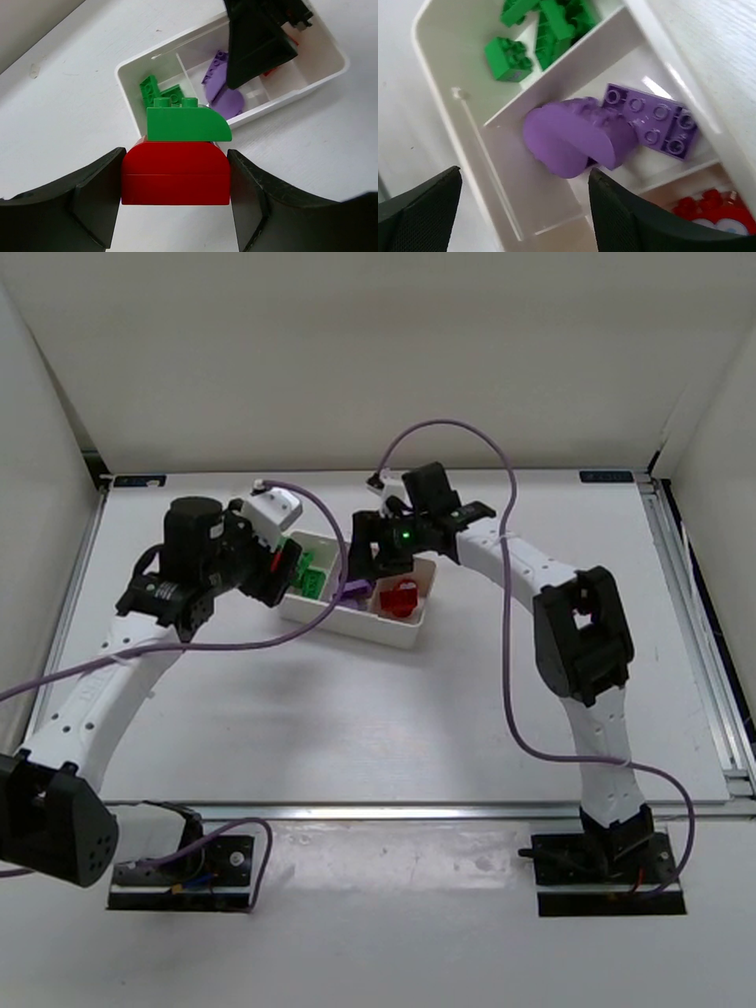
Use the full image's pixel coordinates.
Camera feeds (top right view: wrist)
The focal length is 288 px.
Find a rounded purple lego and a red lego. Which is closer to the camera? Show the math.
Rounded purple lego: at (572, 138), depth ≈ 18.9 cm
Red lego: at (711, 207), depth ≈ 16.2 cm
Comparison: 16.2 < 18.9
Closer: red lego
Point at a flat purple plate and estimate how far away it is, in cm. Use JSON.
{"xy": [660, 120], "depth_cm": 17.5}
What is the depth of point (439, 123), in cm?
36.6
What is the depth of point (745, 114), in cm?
17.0
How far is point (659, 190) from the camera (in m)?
0.201
